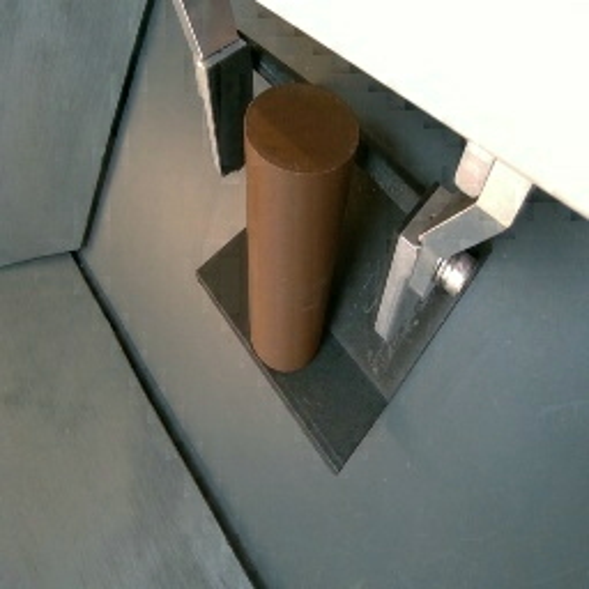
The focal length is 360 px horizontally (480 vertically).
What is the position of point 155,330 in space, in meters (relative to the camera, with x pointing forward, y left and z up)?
(0.304, 0.112, -0.023)

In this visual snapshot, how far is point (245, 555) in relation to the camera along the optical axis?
0.876 feet

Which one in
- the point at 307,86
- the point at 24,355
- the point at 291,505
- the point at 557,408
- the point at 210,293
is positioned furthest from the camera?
the point at 24,355

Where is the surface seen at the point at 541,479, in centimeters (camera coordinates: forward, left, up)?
(16.3, -11.7, -6.4)

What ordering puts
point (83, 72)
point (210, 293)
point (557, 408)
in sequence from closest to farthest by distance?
point (557, 408) → point (210, 293) → point (83, 72)

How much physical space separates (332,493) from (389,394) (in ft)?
0.22

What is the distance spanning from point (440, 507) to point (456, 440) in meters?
0.03

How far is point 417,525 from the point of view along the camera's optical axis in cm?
19.6

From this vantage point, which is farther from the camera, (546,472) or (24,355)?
(24,355)

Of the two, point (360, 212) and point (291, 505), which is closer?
point (360, 212)

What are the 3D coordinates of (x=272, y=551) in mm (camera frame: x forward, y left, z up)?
(254, 11, -137)

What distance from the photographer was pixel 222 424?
0.887 feet

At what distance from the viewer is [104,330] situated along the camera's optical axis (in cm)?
32.6

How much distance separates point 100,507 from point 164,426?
6.3cm

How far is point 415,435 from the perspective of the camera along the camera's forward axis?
193 millimetres

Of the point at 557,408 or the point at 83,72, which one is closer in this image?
the point at 557,408

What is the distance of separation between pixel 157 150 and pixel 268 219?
0.19 meters

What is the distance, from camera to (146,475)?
0.28 meters

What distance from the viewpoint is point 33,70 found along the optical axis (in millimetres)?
282

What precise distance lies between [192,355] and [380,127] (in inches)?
7.31

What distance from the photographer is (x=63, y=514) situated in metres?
0.27

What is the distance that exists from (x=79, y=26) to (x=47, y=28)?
24 millimetres

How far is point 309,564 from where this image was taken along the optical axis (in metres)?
0.24
